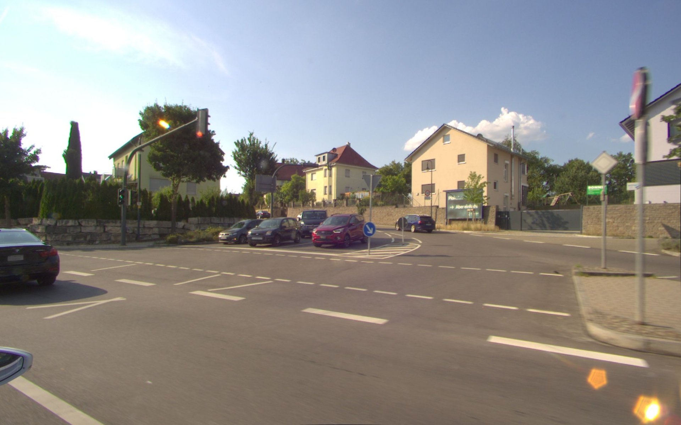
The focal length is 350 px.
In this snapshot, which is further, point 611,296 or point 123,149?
point 123,149

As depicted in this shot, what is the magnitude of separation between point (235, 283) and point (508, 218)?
28322 mm

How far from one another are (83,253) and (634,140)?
4355 cm

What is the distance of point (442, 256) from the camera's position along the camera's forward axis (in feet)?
45.3

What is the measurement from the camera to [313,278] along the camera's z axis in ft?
29.6

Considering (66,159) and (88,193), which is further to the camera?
(66,159)

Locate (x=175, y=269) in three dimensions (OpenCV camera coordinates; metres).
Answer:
(-5.09, 1.49, 10.70)

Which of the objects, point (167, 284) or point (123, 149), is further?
point (123, 149)

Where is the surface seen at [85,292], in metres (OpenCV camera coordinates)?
(-5.52, 1.52, 7.51)

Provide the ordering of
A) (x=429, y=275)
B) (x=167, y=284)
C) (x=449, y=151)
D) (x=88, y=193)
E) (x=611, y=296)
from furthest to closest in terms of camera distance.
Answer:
(x=449, y=151) > (x=88, y=193) > (x=429, y=275) > (x=167, y=284) > (x=611, y=296)

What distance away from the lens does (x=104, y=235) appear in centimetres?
2297

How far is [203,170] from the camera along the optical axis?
79.2 ft

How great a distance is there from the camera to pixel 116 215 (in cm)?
2365

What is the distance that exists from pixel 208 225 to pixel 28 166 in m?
12.3

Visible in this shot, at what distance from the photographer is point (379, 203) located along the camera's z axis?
44.1 metres

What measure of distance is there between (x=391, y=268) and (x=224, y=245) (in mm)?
12007

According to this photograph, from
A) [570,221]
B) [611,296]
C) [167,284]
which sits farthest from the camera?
[570,221]

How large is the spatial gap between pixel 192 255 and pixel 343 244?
276 inches

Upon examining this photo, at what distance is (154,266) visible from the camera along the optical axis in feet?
37.5

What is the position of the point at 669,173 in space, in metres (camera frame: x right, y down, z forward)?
(24.66, -3.32, 26.15)

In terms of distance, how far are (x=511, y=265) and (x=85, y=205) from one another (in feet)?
84.7

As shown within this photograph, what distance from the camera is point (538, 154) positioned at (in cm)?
7217

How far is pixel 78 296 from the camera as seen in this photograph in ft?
23.2
